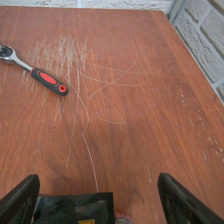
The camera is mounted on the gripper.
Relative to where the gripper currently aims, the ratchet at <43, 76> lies 0.086 m to the left and 0.047 m up.
